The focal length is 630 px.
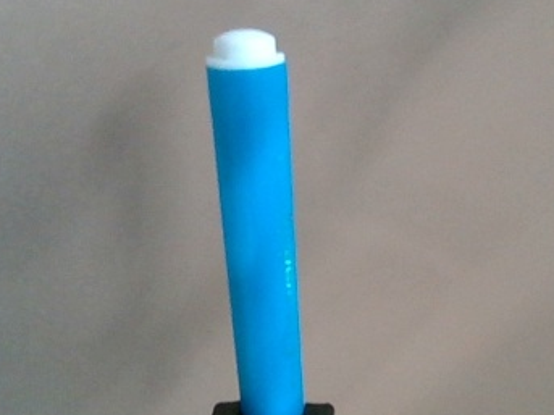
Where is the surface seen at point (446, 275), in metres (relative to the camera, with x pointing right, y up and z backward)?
(0.085, -0.034, -0.308)

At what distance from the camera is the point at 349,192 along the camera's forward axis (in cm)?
26.9

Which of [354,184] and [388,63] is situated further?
[354,184]

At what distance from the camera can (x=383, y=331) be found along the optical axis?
1.038ft

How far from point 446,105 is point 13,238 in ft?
0.588

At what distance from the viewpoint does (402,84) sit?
249mm

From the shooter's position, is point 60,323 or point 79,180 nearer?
point 79,180

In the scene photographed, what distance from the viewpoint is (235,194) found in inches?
4.88

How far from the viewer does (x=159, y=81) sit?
0.224 metres

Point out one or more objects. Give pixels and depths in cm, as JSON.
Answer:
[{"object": "blue marker", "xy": [254, 265], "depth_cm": 12.9}]

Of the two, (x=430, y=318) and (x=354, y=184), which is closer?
(x=354, y=184)

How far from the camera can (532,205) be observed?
0.301 meters

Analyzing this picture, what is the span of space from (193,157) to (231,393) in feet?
0.426

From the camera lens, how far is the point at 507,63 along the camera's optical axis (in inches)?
10.13

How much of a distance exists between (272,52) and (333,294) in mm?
195

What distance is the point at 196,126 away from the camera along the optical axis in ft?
0.776

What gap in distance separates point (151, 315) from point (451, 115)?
15.5 centimetres

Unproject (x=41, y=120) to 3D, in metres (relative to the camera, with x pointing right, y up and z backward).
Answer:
(-0.081, 0.030, -0.221)
